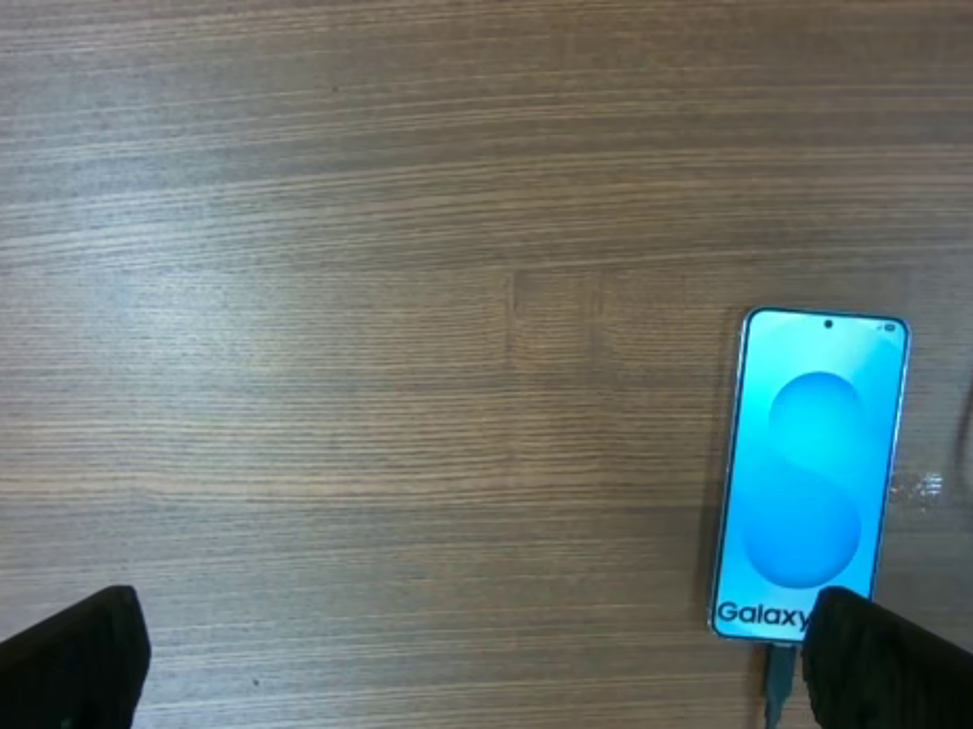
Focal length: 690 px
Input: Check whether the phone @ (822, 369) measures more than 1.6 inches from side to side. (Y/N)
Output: Y.
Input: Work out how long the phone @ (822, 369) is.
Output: Around 14.3 centimeters long.
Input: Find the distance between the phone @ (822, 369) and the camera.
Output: 28.6 centimeters, roughly.
